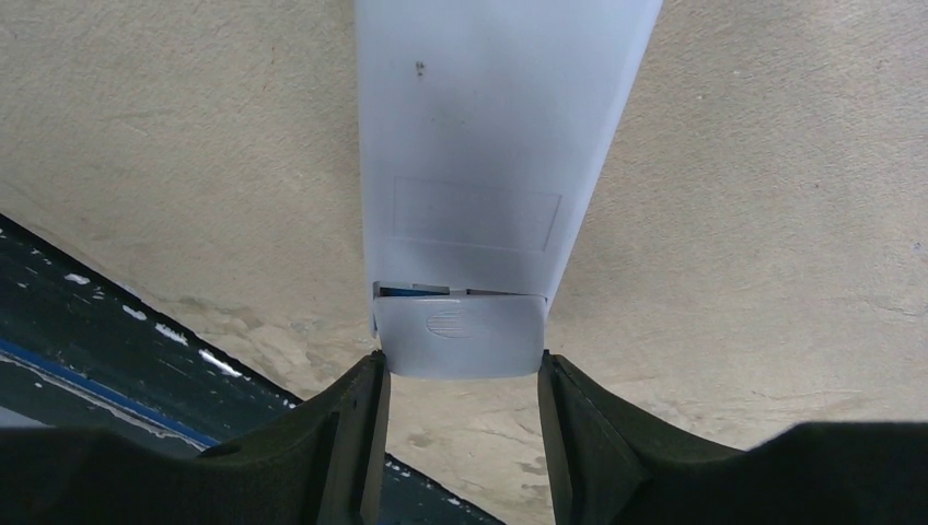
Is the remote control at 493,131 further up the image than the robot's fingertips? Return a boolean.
True
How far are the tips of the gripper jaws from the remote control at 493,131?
3 inches
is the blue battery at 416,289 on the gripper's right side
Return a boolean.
False
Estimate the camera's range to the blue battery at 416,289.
5 inches
